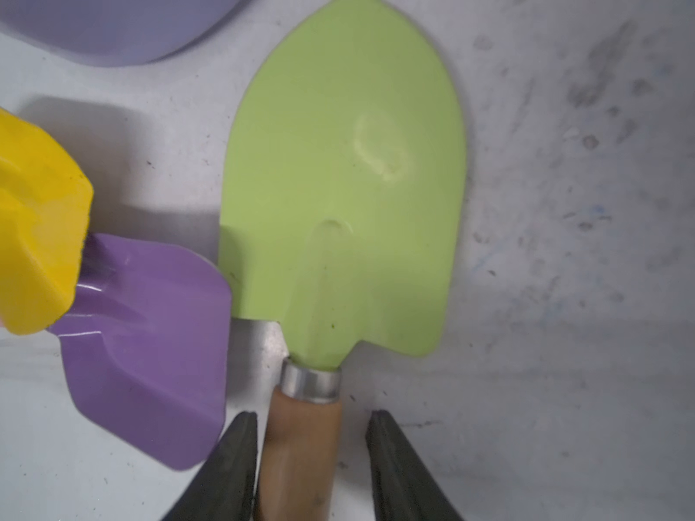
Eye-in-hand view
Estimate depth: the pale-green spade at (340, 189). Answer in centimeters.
8.6 centimetres.
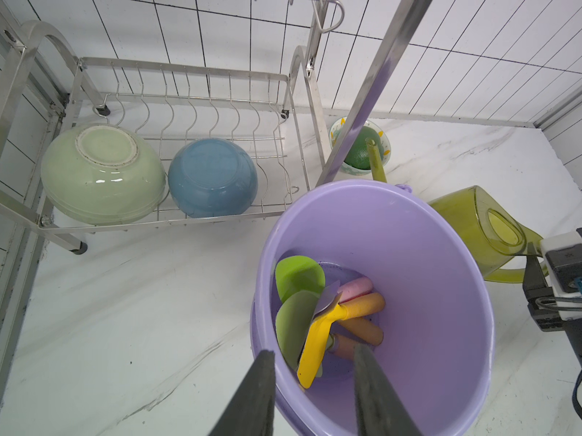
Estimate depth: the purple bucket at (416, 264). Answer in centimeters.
21.0 centimetres.
